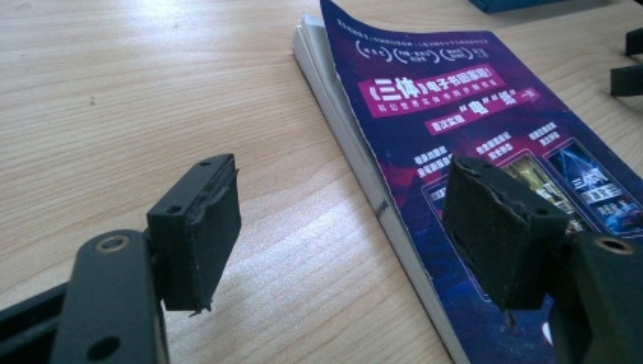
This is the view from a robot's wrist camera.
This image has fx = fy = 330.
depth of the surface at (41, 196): 13.5 centimetres
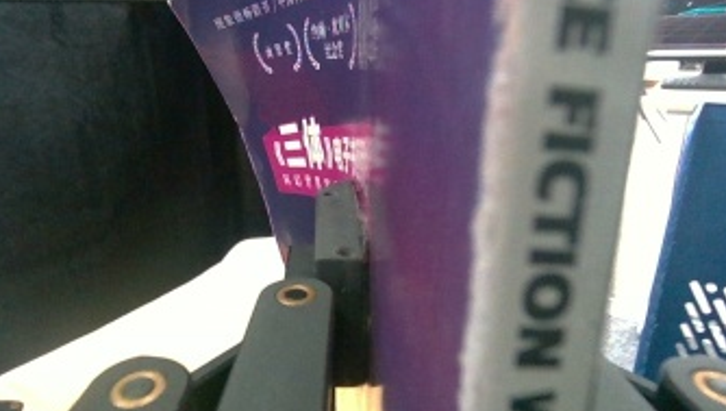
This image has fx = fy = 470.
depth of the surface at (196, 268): 154.3 centimetres
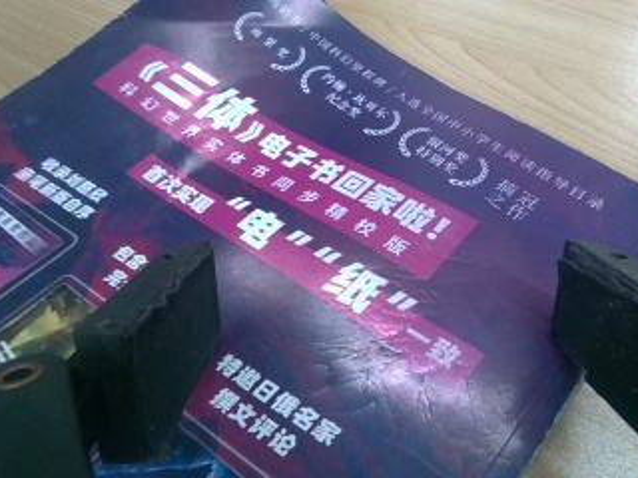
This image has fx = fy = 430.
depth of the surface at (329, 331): 10.4 centimetres
